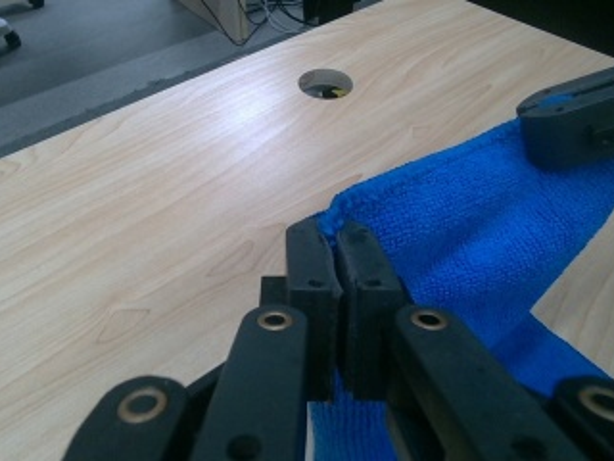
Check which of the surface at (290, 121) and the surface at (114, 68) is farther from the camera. The surface at (114, 68).
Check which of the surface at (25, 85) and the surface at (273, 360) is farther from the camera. The surface at (25, 85).
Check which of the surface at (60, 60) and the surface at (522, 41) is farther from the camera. The surface at (60, 60).
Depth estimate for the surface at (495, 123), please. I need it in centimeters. Roughly 35.1 cm.
